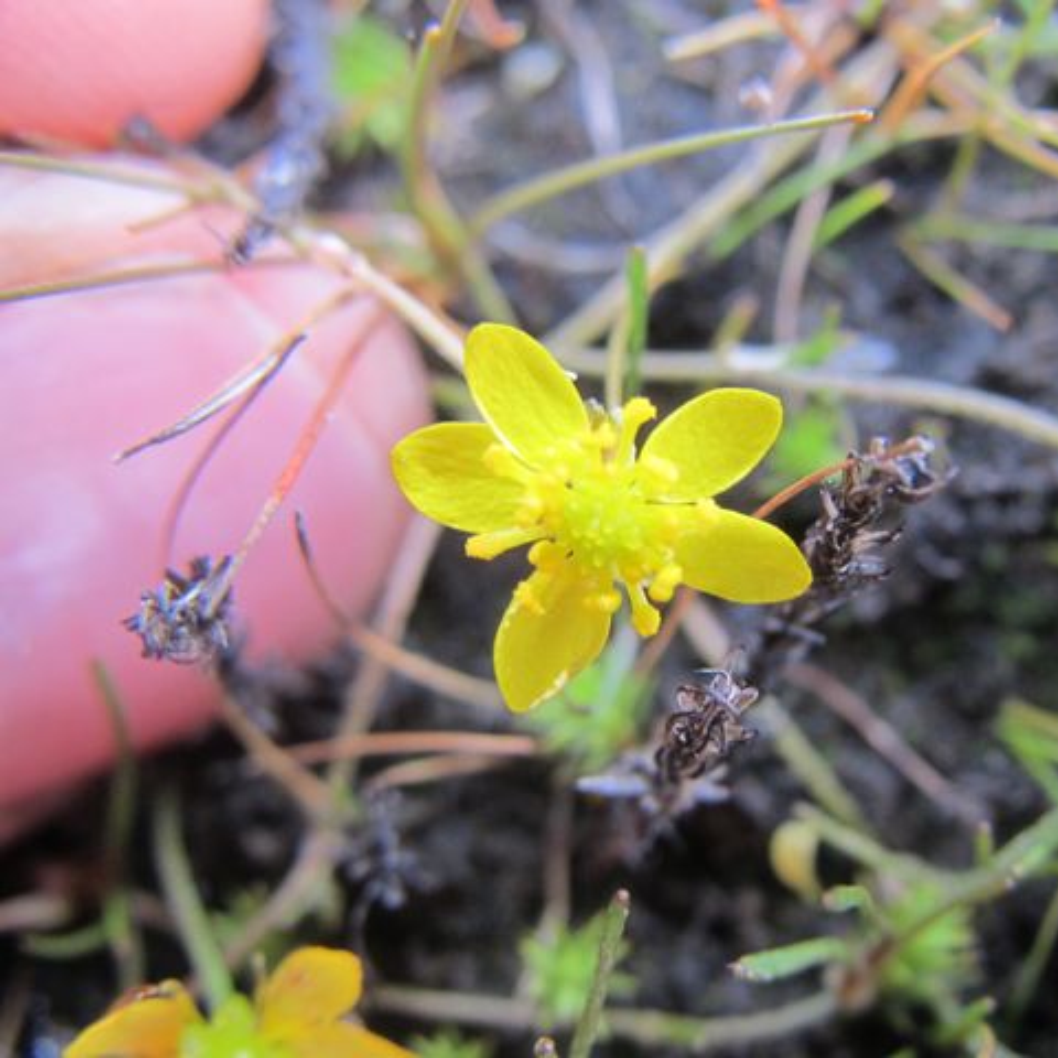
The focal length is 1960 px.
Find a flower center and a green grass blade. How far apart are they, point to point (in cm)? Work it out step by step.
Flower center: pixel (596, 514), depth ~ 4.3 cm
Green grass blade: pixel (638, 159), depth ~ 4.8 cm
Offset across the image ~ 0.9 cm
Depth offset = 4.8 - 4.3 = 0.5 cm
Straight-line distance = sqrt(offset across the image**2 + depth offset**2) = sqrt(0.9**2 + 0.5**2) = 1.0 cm
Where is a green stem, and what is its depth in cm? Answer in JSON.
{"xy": [1008, 422], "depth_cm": 5.1}
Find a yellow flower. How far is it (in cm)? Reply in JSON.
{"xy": [596, 505], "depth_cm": 4.3}
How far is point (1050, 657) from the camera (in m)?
0.053
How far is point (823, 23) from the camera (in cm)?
5.7
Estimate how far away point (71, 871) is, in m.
0.053
